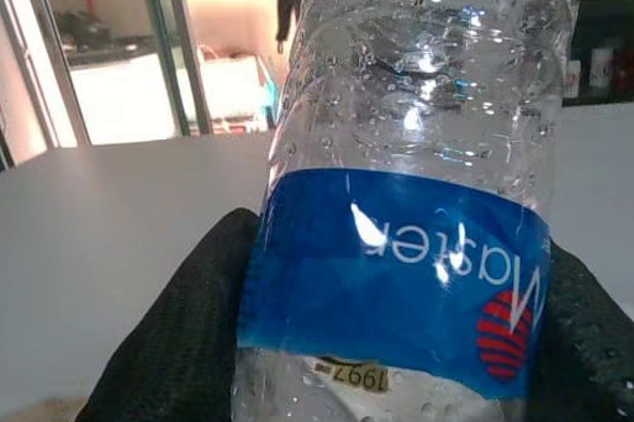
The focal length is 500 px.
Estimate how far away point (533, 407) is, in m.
0.07
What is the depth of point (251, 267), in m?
0.08
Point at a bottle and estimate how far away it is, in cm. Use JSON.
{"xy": [394, 294], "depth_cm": 6.5}
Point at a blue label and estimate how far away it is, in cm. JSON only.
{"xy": [382, 267], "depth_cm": 6.5}
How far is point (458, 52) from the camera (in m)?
0.08
